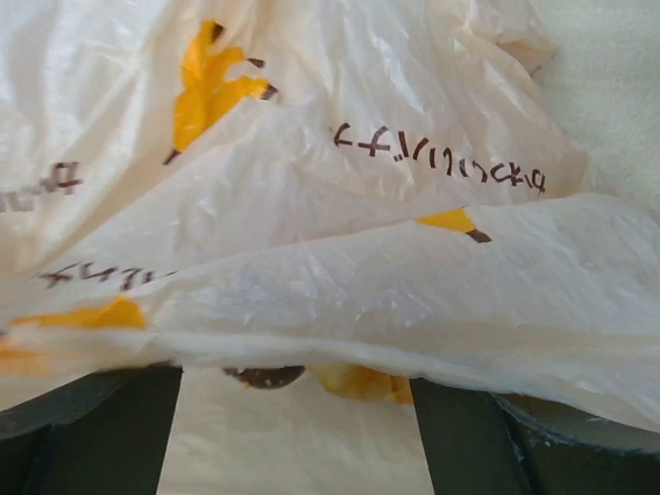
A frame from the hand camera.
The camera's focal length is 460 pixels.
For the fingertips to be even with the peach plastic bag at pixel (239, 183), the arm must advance 2 cm.
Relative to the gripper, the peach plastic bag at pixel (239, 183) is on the left.
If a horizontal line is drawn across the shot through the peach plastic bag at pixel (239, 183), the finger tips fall below it.
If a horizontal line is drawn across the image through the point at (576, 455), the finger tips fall above it.
